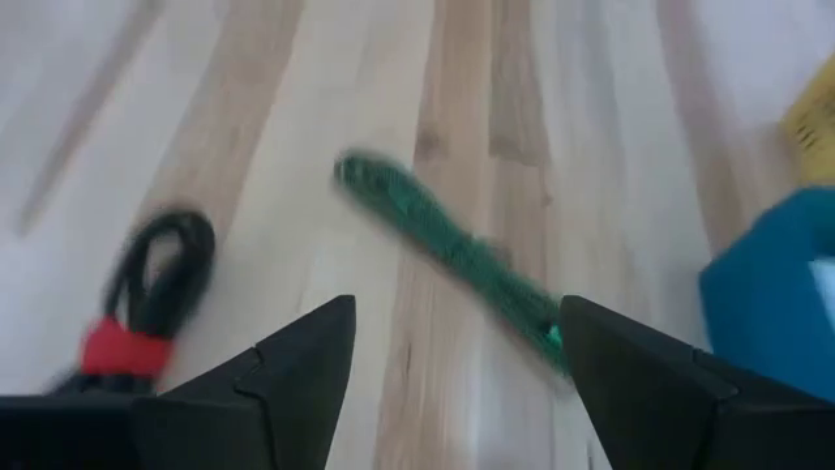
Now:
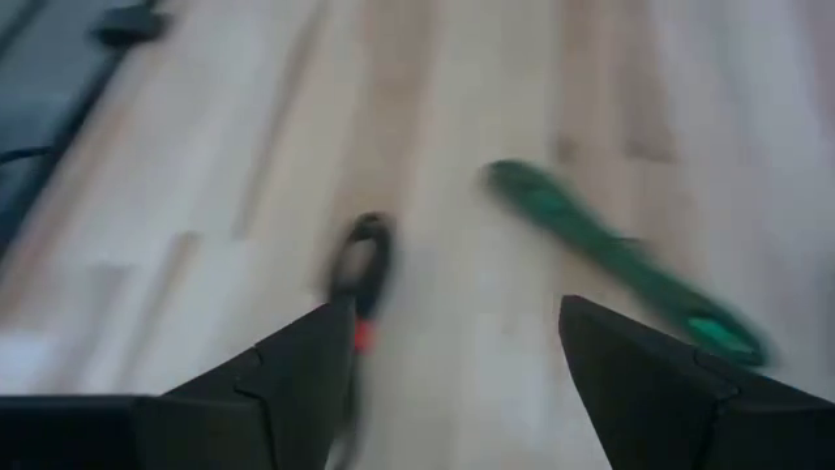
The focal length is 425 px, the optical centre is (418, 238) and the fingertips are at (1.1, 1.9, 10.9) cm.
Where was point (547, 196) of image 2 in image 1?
[399, 192]
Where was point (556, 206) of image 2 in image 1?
[408, 204]
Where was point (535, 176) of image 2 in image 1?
[389, 170]
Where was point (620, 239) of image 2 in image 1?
[474, 241]
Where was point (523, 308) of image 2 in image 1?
[364, 316]
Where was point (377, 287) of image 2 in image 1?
[182, 296]
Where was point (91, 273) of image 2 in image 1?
out of view
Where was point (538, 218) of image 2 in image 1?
[388, 216]
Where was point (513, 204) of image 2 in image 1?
[364, 200]
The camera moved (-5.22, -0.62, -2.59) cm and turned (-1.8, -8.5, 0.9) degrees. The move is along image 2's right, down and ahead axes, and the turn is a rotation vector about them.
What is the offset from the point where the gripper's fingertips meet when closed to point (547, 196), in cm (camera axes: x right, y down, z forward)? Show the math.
Match in image 1: (399, 192)
Lens distortion: small
Corrected for the turn = (399, 192) rotated by (1.8, 8.5, -0.9) degrees = (461, 178)
Disparity in x = 461 - 547 = -86 px
Pixels from centre = 461 - 418 = 43 px
Depth = (focal length * move right - pixels from centre * move ahead) / disparity = (425 * (-5.22) - 43 * (-2.59)) / (-86) = (-2218.5 - (-111.37)) / (-86) = -2107.13 / (-86) = 24.5 cm
Right of the camera = (x - centre x) * depth / focal length = (547 - 418) * 24.5 / 425 = 7.4 cm
Down from the camera = (y - centre y) * depth / focal length = (196 - 238) * 24.5 / 425 = -2.4 cm
From the fingertips = (right, down, depth) - fingertips = (7.4, -2.4, 24.5) - (1.1, 1.9, 10.9) = (6.3, -4.3, 13.6) cm
If I closed now, would that point be between the fingertips? no
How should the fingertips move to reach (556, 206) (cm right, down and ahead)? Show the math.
Match in image 1: (408, 204)
Lens distortion: small
Corrected for the turn = (408, 204) rotated by (1.8, 8.5, -0.9) degrees = (471, 190)
Disparity in x = 471 - 556 = -85 px
Pixels from centre = 471 - 418 = 53 px
Depth = (focal length * move right - pixels from centre * move ahead) / disparity = (425 * (-5.22) - 53 * (-2.59)) / (-85) = (-2218.5 - (-137.27)) / (-85) = -2081.23 / (-85) = 24.5 cm
Right of the camera = (x - centre x) * depth / focal length = (556 - 418) * 24.5 / 425 = 8.0 cm
Down from the camera = (y - centre y) * depth / focal length = (206 - 238) * 24.5 / 425 = -1.8 cm
From the fingertips = (right, down, depth) - fingertips = (8.0, -1.8, 24.5) - (1.1, 1.9, 10.9) = (6.9, -3.7, 13.6) cm
If I closed now, would that point be between the fingertips? no
